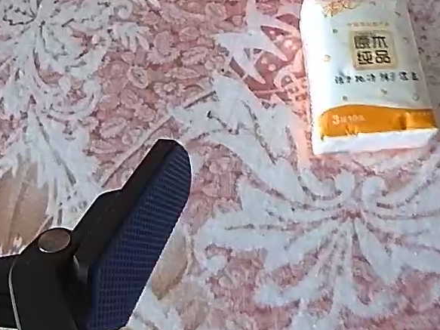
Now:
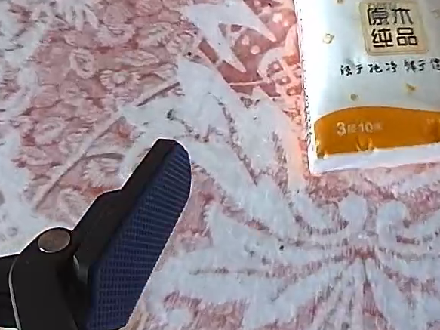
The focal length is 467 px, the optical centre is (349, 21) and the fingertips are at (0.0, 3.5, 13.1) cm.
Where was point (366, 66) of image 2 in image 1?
[353, 77]
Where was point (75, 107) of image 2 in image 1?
[133, 110]
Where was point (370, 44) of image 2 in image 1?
[356, 62]
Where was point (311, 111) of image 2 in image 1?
[314, 111]
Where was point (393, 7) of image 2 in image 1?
[373, 36]
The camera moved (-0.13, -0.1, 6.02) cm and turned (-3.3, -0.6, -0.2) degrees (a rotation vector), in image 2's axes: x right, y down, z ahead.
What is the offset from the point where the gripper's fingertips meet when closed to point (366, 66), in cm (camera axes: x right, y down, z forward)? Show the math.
In image 1: (353, 77)
Lens distortion: small
With the camera's turn undone = (353, 77) rotated by (3.3, 0.6, 0.2) degrees = (358, 50)
Parallax in y = 50 − 66 = -16 px
Pixels from centre = 50 − 21 = 29 px
Depth = (focal length × move down − pixels from centre × move ahead) / parallax = (467 × (-0.1) − 29 × 6.02) / (-16) = (-46.7 − 174.58) / (-16) = -221.28 / (-16) = 13.8 cm
Right of the camera = (x − centre x) × depth / focal length = (366 − 349) × 13.8 / 467 = 0.5 cm
Down from the camera = (y − centre y) × depth / focal length = (66 − 21) × 13.8 / 467 = 1.3 cm
From the fingertips = (right, down, depth) − fingertips = (0.5, 1.3, 13.8) − (0.0, 3.5, 13.1) = (0.5, -2.2, 0.7) cm
Between the fingers? no
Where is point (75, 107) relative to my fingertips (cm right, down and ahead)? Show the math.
In image 1: (133, 110)
Lens distortion: too large to triangulate
Depth by eye ≈ 14.7 cm
Right of the camera ≈ -10.0 cm
Down from the camera ≈ 3.1 cm
From the fingertips = (right, down, depth) − fingertips = (-10.0, 3.1, 14.7) − (0.0, 3.5, 13.1) = (-10.0, -0.4, 1.6) cm
Between the fingers? no
